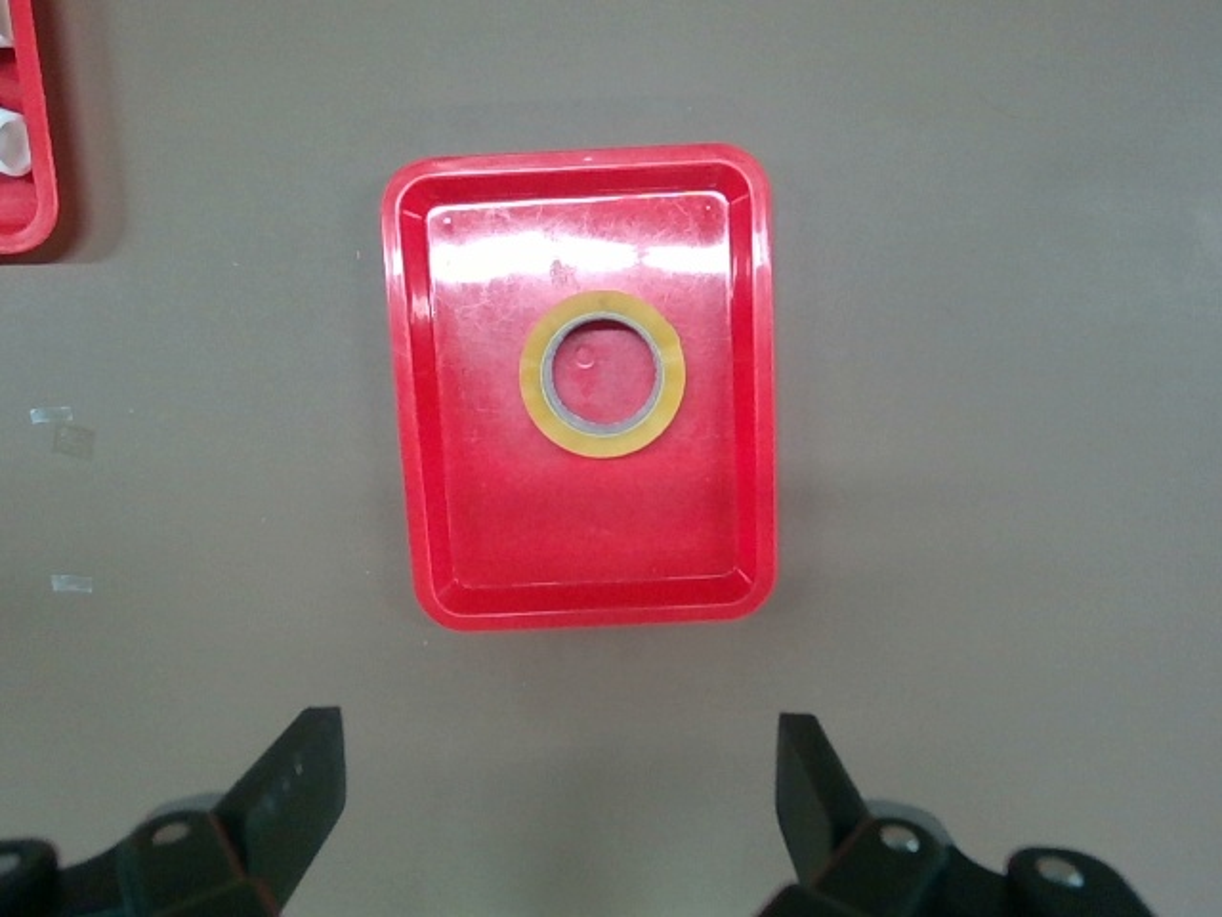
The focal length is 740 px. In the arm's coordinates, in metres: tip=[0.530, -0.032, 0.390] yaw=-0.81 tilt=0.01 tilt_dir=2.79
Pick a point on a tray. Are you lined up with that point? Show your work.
Tray: at (436, 575)
Spot straight below the gripper: (601, 477)
Gap right in the image ≈ -0.122 m
Gap up in the image ≈ -0.070 m
Image right, in the arm's axes = (cos(yaw), sin(yaw)) = (cos(-0.81), sin(-0.81)) = (0.689, -0.724)
Image up, in the arm's axes = (-sin(yaw), cos(yaw)) = (0.724, 0.689)
Move = gap right × image right + gap up × image up = -0.122 × (0.689, -0.724) + (-0.070) × (0.724, 0.689) = (-0.135, 0.040) m
Goal = tip + move = (0.530, -0.032) + (-0.135, 0.040) = (0.395, 0.008) m
Length of the move = √((-0.135)² + 0.040²) = 0.141 m
Lined up (within 0.02 m)? 0.141 ≥ 0.02, so no
